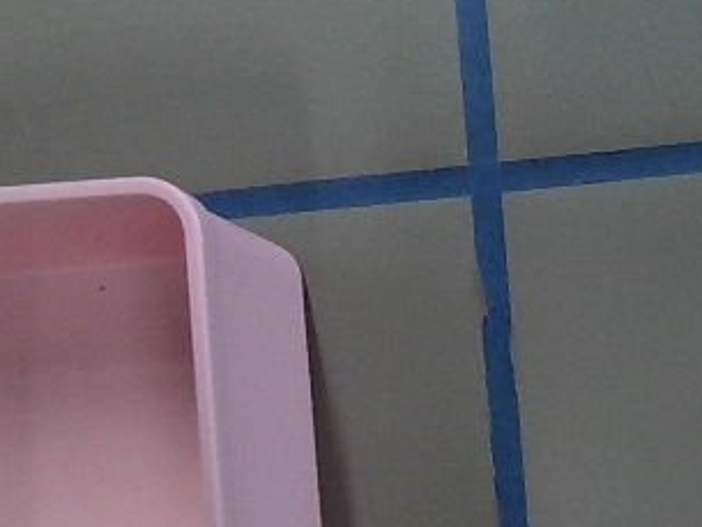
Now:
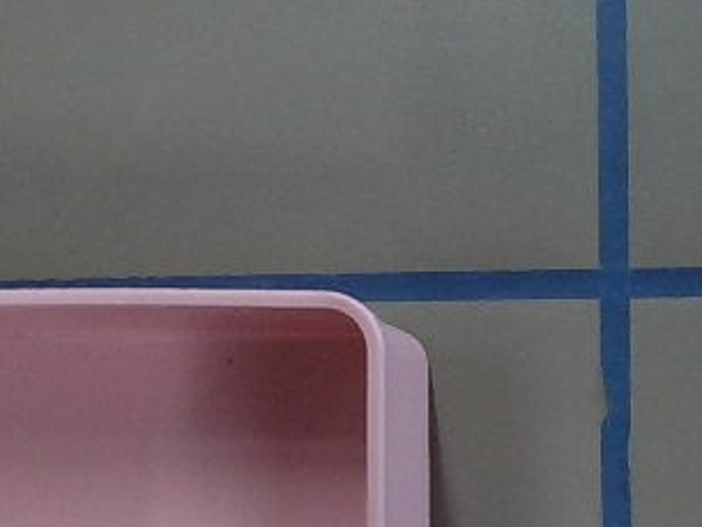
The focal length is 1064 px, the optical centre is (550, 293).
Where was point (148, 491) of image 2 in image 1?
[30, 426]
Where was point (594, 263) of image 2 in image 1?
[463, 159]
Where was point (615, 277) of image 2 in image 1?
[485, 172]
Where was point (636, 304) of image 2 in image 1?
[508, 198]
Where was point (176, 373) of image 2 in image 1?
[49, 305]
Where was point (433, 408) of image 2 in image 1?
[312, 320]
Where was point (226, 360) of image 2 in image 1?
[98, 287]
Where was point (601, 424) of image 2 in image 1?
[483, 323]
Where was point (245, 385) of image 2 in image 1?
[119, 311]
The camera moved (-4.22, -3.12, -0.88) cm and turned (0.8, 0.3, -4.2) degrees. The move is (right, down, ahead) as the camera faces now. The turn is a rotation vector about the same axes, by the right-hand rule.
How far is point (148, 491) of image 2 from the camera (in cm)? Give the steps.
In image 1: (30, 426)
Lens distortion: small
Corrected for the turn = (30, 426) rotated by (-0.8, -0.3, 4.2) degrees = (13, 403)
Parallax in x = 13 - 148 = -135 px
Pixels from centre = 13 - 550 = -537 px
Depth = (focal length · move right - pixels from centre · move ahead) / parallax = (1064 · (-4.22) - (-537) · (-0.88)) / (-135) = (-4490.08 - 472.56) / (-135) = -4962.64 / (-135) = 36.8 cm
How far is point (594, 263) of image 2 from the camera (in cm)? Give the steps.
In image 1: (463, 159)
Lens distortion: small
Corrected for the turn = (463, 159) rotated by (-0.8, -0.3, 4.2) degrees = (467, 168)
Parallax in x = 467 - 594 = -127 px
Pixels from centre = 467 - 550 = -83 px
Depth = (focal length · move right - pixels from centre · move ahead) / parallax = (1064 · (-4.22) - (-83) · (-0.88)) / (-127) = (-4490.08 - 73.04) / (-127) = -4563.12 / (-127) = 35.9 cm
